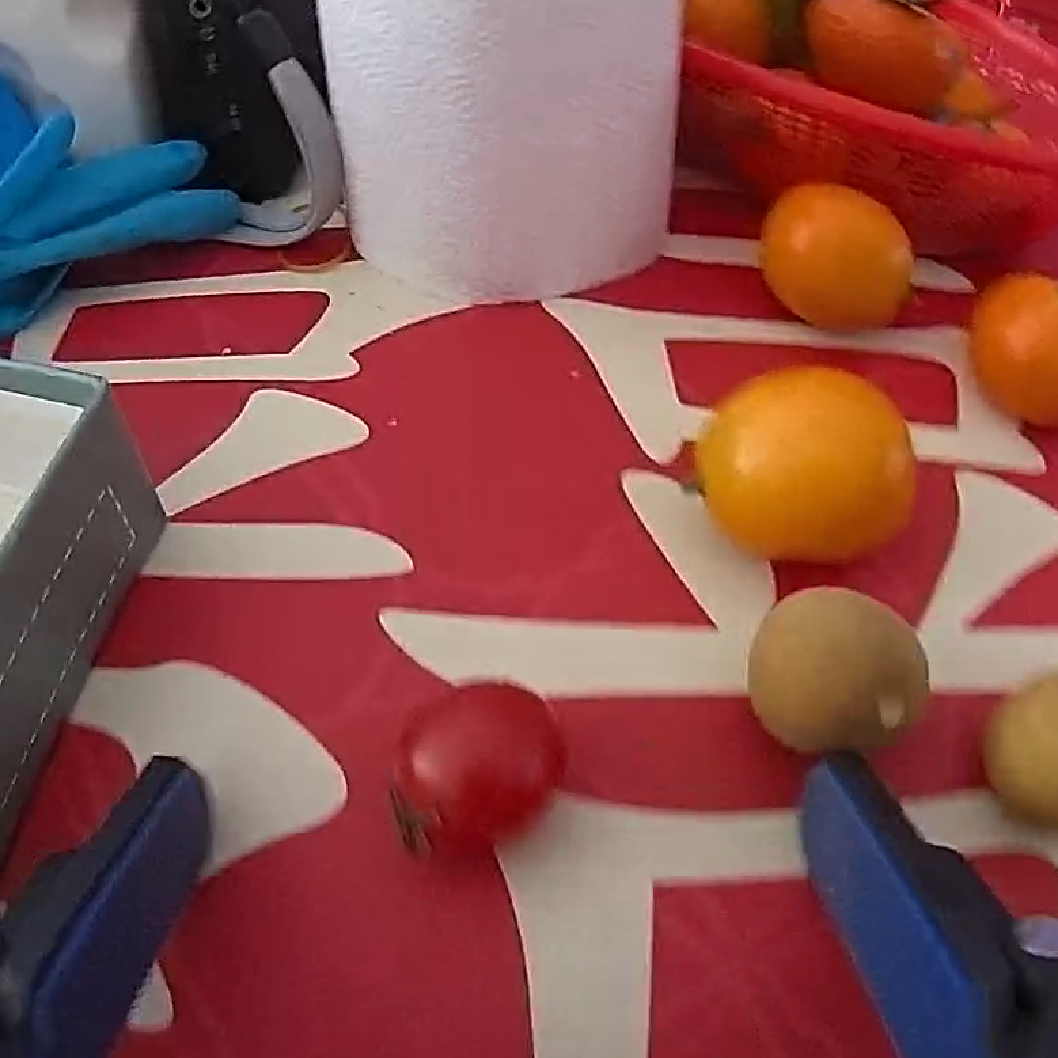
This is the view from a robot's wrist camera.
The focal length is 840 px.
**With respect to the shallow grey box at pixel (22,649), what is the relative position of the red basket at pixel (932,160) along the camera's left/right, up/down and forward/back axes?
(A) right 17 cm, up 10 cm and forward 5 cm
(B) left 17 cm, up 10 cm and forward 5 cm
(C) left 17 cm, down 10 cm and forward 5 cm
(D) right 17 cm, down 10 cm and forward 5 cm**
(A)

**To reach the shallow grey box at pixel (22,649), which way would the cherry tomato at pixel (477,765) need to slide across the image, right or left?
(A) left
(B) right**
(A)

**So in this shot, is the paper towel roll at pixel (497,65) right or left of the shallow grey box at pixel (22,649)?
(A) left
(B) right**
(B)

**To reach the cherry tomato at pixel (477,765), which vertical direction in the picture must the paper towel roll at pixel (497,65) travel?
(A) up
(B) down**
(B)

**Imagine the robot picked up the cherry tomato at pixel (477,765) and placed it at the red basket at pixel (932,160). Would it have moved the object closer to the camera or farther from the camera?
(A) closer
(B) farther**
(B)

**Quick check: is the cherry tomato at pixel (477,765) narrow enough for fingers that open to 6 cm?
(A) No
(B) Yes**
(B)

